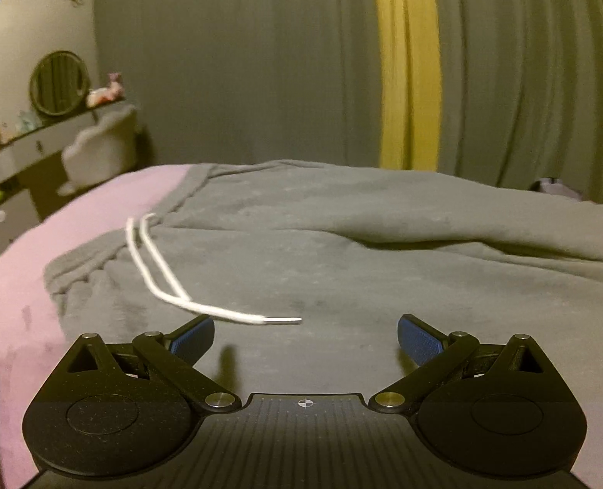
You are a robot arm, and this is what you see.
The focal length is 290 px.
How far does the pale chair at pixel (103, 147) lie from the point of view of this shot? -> The pale chair at pixel (103, 147) sits about 106.3 cm away.
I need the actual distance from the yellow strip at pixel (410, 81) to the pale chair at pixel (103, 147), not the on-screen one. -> Estimated: 138.2 cm.
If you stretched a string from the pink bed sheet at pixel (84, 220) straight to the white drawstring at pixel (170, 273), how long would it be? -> 31.1 cm
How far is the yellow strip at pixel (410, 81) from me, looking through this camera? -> The yellow strip at pixel (410, 81) sits about 96.6 cm away.
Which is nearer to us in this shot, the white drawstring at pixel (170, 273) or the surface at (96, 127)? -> The white drawstring at pixel (170, 273) is closest.
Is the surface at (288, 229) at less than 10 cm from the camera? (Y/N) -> N
